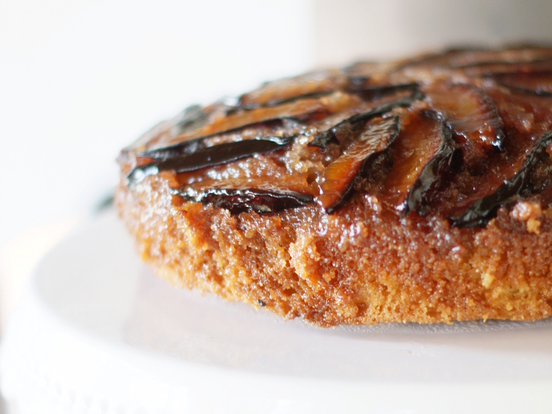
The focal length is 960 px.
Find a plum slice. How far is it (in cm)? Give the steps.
Position in the image: (209, 156)
Edge pixels: (128, 175), (292, 138)
Size in pixels = √((292 - 128)² + (175 - 138)²) = 168 px
Physical size ≈ 4.7 cm
Depth = focal length × physical size / size in pixels = 960 × 4.7 / 168 = 26.9 cm
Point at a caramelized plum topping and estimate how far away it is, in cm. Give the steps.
Position in the image: (356, 160)
Edge pixels: (319, 203), (393, 115)
Size in pixels = √((393 - 319)² + (203 - 115)²) = 115 px
Physical size ≈ 3.1 cm
Depth = focal length × physical size / size in pixels = 960 × 3.1 / 115 = 25.9 cm
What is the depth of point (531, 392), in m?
0.223
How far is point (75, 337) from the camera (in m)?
0.255
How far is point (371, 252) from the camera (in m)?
0.254
